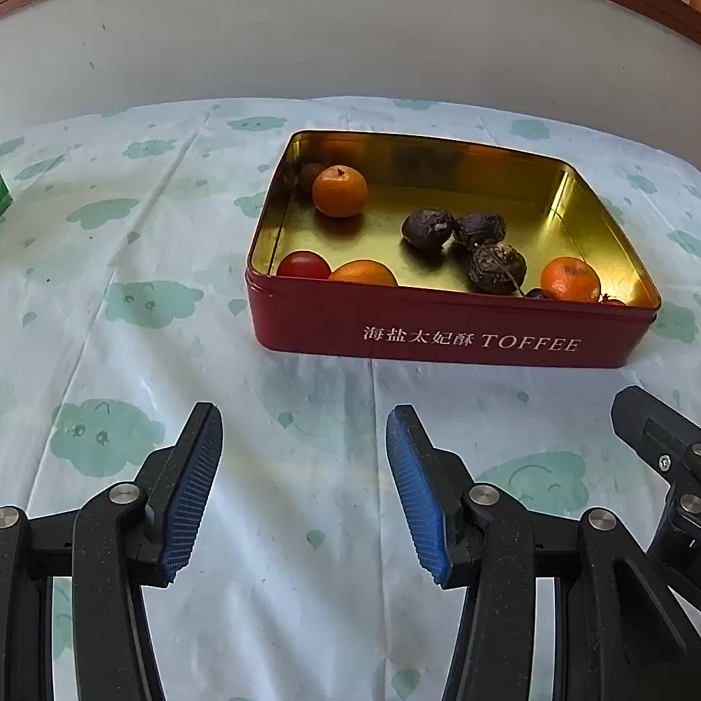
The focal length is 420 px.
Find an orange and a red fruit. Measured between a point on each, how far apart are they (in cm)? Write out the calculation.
Orange: pixel (339, 189), depth ≈ 28.8 cm
Red fruit: pixel (301, 263), depth ≈ 23.3 cm
Difference in the image plane ≈ 6.5 cm
Depth difference = 28.8 - 23.3 = 5.5 cm
Distance = sqrt(difference in the image plane^2 + depth difference^2) = sqrt(6.5^2 + 5.5^2) = 8.5 cm
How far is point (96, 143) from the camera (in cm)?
44.6
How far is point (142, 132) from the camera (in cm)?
44.9
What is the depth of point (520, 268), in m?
0.236
